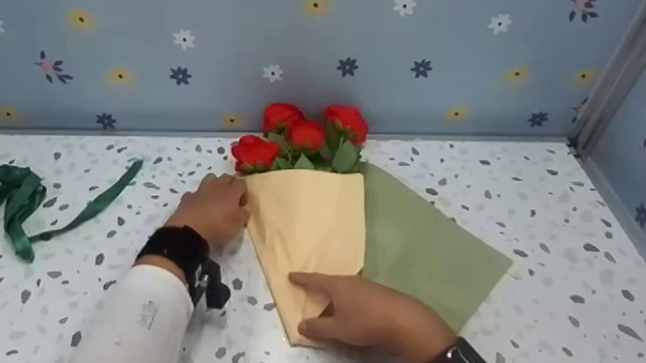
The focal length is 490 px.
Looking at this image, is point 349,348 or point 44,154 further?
point 44,154

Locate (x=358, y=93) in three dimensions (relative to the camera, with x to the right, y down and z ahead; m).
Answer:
(0.065, -0.162, 0.908)

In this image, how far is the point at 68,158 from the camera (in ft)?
2.686

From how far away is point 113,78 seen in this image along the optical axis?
834 mm

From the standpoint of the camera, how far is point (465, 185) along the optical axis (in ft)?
2.866

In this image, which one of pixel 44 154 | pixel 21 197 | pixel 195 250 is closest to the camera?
pixel 195 250

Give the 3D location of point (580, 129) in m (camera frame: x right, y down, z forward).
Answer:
(0.498, -0.103, 1.008)

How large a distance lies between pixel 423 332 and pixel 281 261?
0.239 m

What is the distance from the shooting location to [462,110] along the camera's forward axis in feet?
3.142

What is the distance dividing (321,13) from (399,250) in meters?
0.394

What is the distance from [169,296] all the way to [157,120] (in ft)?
1.604

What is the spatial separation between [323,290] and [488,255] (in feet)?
0.906

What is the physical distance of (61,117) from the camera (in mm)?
889

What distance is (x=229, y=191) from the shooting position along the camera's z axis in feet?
2.360

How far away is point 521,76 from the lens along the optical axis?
916mm

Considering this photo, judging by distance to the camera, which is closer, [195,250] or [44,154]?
[195,250]

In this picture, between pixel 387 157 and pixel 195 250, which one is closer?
pixel 195 250

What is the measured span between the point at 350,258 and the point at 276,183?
0.177m

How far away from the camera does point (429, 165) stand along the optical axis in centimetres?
89.5

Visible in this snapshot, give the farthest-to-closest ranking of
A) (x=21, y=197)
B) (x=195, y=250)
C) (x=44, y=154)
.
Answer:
(x=44, y=154)
(x=21, y=197)
(x=195, y=250)

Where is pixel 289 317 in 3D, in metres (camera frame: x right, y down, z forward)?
(-0.045, 0.177, 0.655)

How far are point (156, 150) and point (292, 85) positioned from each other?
26.9cm

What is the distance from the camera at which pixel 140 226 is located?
2.429 feet
